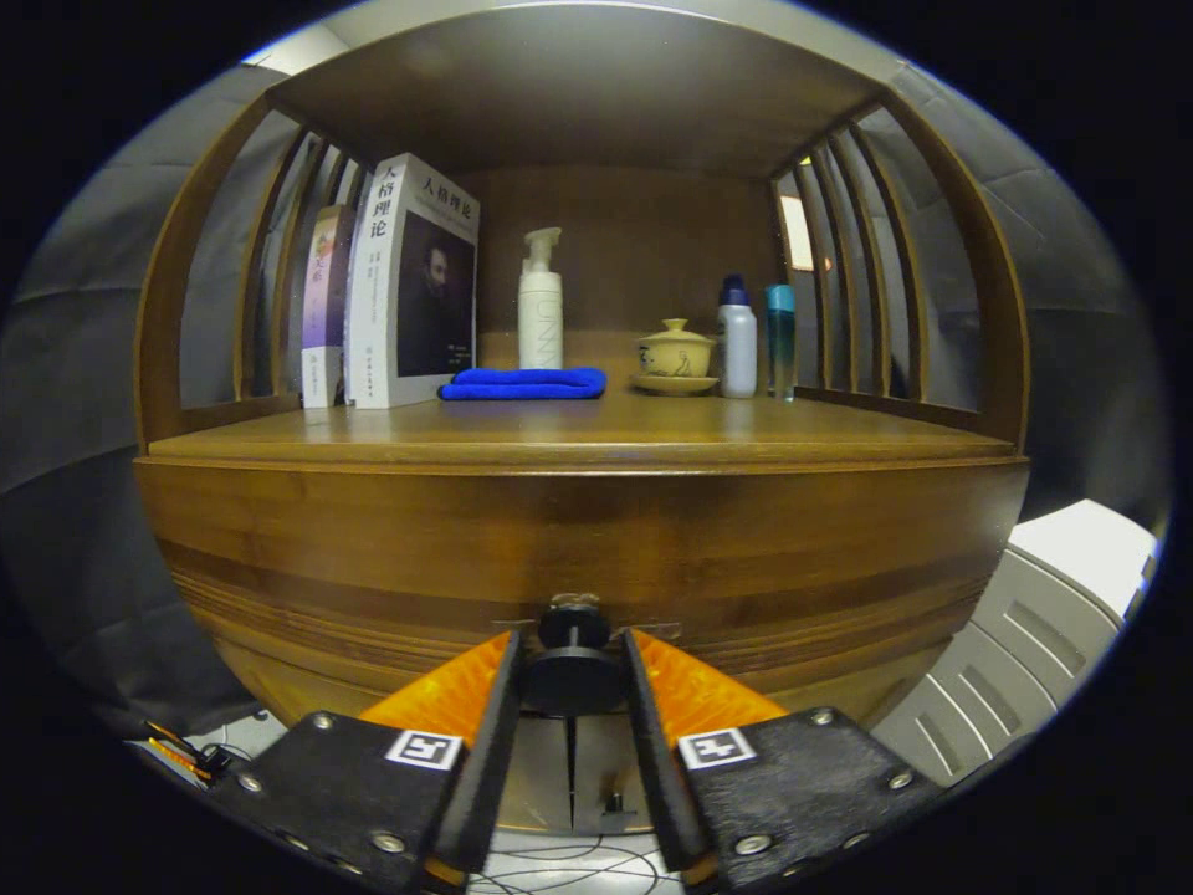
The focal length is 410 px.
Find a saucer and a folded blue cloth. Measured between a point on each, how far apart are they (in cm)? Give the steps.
Saucer: pixel (676, 387), depth ≈ 35.6 cm
Folded blue cloth: pixel (522, 383), depth ≈ 33.7 cm
Offset across the image ≈ 13.7 cm
Depth offset = 35.6 - 33.7 = 1.9 cm
Distance = √(offset across the image² + depth offset²) = √(13.7² + 1.9²) = 13.8 cm
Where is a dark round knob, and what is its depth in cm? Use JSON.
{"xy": [574, 665], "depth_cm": 11.3}
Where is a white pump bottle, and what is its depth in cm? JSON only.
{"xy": [541, 305], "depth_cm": 35.9}
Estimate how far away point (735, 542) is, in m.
0.14
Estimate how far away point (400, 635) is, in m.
0.16
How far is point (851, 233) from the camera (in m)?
0.26
